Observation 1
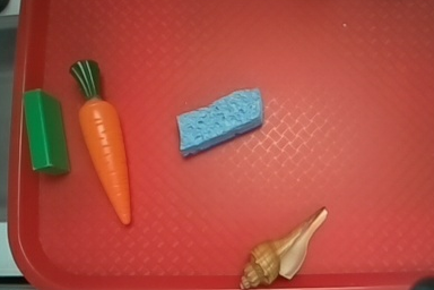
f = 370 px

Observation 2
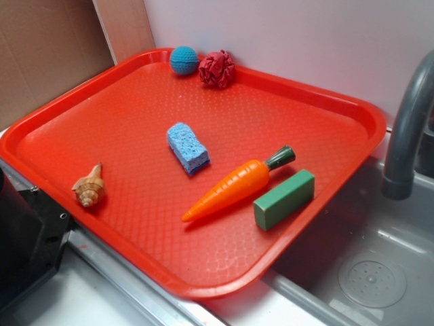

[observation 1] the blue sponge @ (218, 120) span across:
3.0 cm
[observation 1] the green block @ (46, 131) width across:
2.6 cm
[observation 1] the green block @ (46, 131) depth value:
27.5 cm
